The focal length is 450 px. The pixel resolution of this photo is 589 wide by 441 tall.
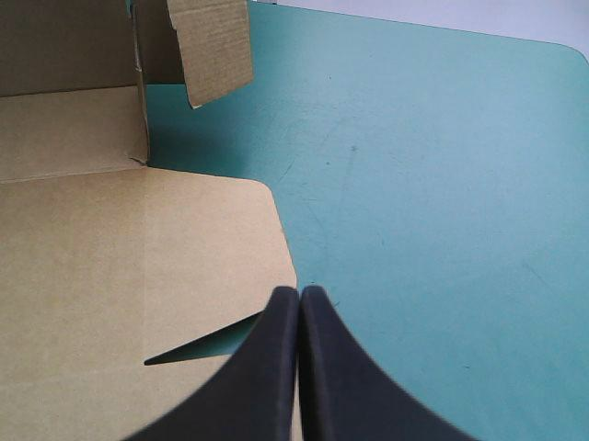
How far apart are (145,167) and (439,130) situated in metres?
0.30

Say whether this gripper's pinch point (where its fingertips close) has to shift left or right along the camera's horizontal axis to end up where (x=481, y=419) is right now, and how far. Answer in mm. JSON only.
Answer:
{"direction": "right", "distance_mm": 106}

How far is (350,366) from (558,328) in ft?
0.95

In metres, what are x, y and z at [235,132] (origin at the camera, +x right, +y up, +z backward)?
(-0.058, 0.066, -0.452)

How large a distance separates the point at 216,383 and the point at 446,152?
421mm

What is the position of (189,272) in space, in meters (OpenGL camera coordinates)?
(-0.072, -0.051, -0.315)

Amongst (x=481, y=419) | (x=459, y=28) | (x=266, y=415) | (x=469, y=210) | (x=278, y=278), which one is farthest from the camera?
(x=459, y=28)

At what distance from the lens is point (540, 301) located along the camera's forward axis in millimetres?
326

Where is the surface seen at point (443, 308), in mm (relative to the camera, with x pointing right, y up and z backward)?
(103, -75, -315)

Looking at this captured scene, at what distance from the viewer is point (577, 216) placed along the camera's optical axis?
39.8 cm

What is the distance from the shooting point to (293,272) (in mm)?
325

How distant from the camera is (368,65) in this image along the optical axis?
1.908 feet

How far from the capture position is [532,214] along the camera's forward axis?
395 millimetres

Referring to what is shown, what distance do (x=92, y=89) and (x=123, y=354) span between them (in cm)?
29.2

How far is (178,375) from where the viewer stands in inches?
10.35

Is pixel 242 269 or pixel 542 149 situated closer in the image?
pixel 242 269

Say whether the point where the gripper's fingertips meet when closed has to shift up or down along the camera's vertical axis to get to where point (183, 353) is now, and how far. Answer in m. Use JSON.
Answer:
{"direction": "down", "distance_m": 0.061}

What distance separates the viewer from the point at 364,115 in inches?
19.43

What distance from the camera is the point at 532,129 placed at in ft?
1.63

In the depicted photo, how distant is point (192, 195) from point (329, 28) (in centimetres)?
39.7

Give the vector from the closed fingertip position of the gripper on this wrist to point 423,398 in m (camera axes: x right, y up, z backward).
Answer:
(0.075, -0.084, -0.145)

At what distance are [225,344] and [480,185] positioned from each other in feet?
0.90

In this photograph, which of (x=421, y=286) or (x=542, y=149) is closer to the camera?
(x=421, y=286)

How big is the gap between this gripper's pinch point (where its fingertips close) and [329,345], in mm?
35

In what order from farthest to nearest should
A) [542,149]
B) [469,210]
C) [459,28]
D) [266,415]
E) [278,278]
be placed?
[459,28] > [542,149] > [469,210] > [278,278] > [266,415]

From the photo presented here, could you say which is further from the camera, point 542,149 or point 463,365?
point 542,149

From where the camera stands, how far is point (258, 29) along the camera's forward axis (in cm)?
63.8
